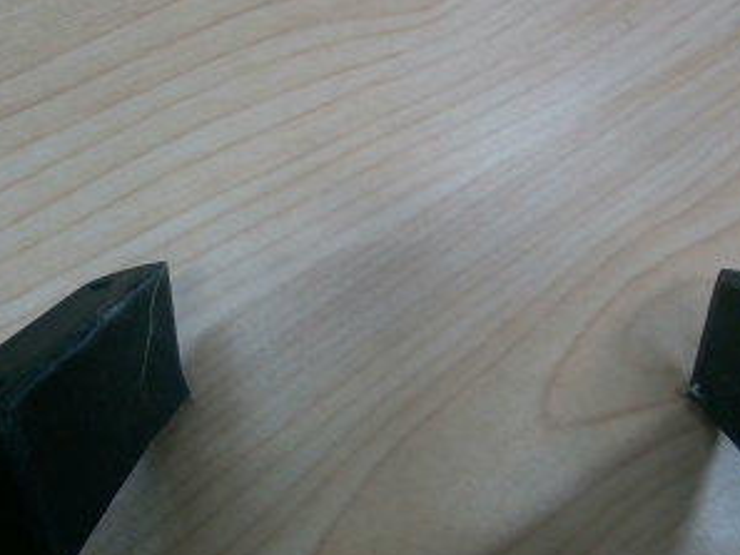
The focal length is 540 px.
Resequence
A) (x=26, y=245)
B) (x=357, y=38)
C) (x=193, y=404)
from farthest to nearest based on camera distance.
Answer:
(x=357, y=38) → (x=26, y=245) → (x=193, y=404)

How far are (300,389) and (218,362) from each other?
0.056ft

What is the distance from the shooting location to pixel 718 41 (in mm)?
131

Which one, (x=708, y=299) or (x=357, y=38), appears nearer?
(x=708, y=299)

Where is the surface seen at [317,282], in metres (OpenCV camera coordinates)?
(-0.011, 0.001, 0.111)

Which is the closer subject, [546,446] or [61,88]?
[546,446]

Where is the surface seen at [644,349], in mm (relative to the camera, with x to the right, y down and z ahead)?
(54, 14, 105)

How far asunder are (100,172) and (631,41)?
13.0 cm

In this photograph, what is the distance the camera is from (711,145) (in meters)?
0.120

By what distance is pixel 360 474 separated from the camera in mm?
97

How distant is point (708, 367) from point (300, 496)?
7.4 cm

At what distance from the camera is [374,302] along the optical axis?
0.359ft

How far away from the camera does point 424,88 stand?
12.9cm

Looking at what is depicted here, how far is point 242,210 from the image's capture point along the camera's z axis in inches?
4.62

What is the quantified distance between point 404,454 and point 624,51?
4.38 inches

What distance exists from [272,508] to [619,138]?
0.108 m

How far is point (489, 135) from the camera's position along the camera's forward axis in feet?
0.407

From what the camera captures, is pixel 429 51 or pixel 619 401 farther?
pixel 429 51

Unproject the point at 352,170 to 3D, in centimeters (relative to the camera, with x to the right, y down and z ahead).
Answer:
(-0.4, -2.4, 12.1)

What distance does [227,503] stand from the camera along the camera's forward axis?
96 mm

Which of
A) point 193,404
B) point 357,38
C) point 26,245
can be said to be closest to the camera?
point 193,404

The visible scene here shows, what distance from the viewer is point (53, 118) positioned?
127 mm

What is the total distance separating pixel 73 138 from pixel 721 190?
0.147 m
